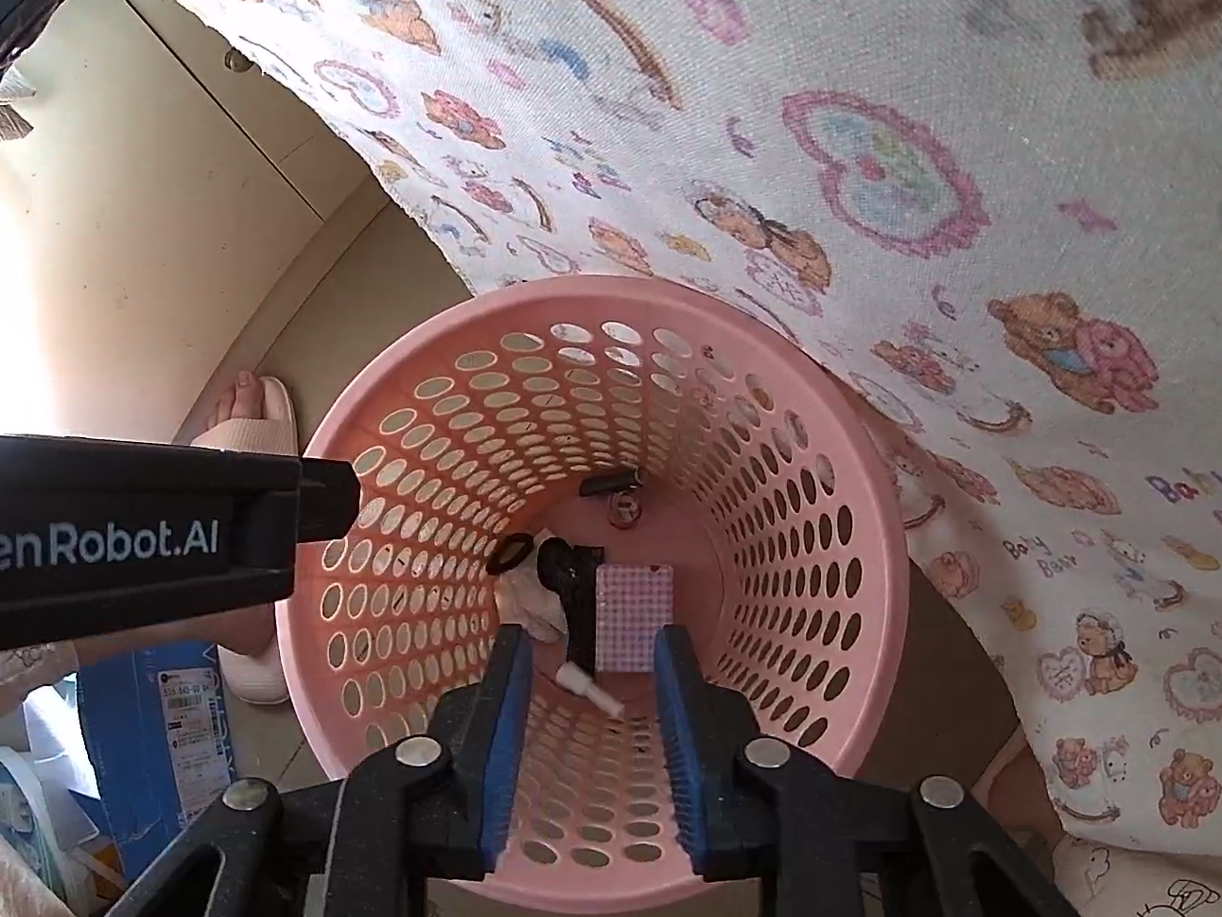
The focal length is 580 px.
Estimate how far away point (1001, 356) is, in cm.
9.1
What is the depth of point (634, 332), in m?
0.236
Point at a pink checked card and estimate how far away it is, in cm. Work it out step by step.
Position in the image: (635, 617)
Edges: (633, 672), (635, 566)
Size in pixels = √((635 - 633)² + (672 - 566)²) = 106 px
Physical size ≈ 7.2 cm
Depth = focal length × physical size / size in pixels = 580 × 7.2 / 106 = 39.4 cm
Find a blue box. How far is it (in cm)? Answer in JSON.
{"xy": [169, 735], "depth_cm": 34.9}
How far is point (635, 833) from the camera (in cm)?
22.0
